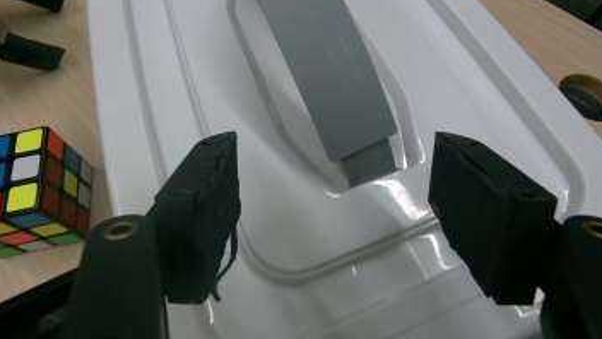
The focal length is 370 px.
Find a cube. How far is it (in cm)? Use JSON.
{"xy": [16, 175], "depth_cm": 20.7}
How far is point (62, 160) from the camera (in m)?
0.232
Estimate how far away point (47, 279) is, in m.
0.233
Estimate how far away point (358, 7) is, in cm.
24.1
